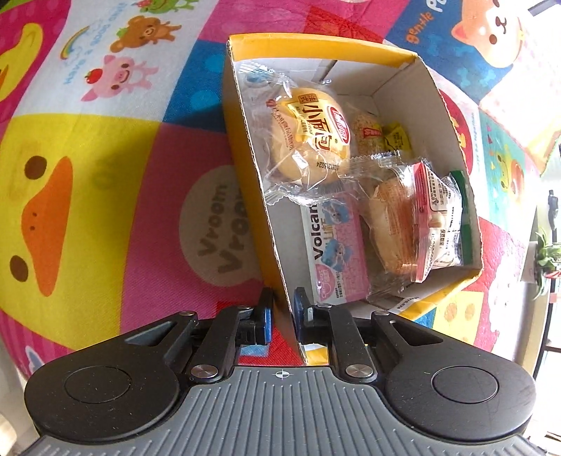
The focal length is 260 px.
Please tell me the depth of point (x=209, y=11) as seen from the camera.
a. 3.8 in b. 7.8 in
b
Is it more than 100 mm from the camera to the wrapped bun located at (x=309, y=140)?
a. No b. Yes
b
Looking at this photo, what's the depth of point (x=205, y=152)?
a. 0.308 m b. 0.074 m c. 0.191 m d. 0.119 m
c
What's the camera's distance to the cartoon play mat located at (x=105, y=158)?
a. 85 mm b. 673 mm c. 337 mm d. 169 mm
d
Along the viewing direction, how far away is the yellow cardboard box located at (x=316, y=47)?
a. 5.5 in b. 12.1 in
a
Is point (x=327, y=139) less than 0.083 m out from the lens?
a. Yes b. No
b
